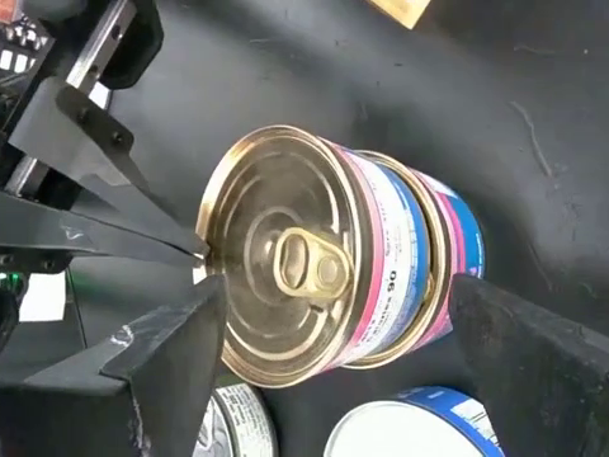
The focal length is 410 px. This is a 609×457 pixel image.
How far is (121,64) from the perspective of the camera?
0.650 feet

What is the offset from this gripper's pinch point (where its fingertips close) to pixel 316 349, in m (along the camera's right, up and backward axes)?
(-0.008, -0.017, -0.009)

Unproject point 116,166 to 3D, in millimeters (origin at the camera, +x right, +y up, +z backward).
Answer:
(-71, 23, -157)

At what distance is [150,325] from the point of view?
2.98 inches

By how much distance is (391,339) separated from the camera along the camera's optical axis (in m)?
0.138

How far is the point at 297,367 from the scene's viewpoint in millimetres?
122

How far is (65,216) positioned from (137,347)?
10.6 cm

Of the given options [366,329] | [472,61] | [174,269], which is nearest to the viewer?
[366,329]

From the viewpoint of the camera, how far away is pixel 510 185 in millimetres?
163

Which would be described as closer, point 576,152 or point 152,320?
point 152,320

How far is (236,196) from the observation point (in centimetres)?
15.2

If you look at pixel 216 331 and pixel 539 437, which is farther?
pixel 216 331

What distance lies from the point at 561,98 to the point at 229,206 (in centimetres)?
13.1

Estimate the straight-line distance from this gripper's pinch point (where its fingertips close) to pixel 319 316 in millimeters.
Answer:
16

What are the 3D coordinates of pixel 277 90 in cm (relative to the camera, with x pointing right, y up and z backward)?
(-1.8, 9.1, -27.3)

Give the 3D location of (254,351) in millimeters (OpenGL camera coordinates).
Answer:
(-16, -40, -136)

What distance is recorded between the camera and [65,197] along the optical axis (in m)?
0.173

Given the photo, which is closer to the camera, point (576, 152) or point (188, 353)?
point (188, 353)

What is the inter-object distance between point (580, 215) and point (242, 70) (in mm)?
241

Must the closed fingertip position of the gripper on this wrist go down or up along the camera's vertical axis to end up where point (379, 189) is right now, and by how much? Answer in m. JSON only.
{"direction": "up", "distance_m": 0.030}

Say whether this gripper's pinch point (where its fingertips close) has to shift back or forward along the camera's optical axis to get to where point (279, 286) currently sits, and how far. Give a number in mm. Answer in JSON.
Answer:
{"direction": "forward", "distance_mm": 21}

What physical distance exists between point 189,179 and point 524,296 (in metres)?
0.271

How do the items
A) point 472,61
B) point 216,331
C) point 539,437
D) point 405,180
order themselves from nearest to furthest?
point 539,437 → point 216,331 → point 405,180 → point 472,61

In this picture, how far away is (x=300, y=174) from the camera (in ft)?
0.428

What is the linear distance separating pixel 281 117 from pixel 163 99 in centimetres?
18.4

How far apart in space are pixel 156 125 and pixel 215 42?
0.112 meters

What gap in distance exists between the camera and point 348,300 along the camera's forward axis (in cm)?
11.4
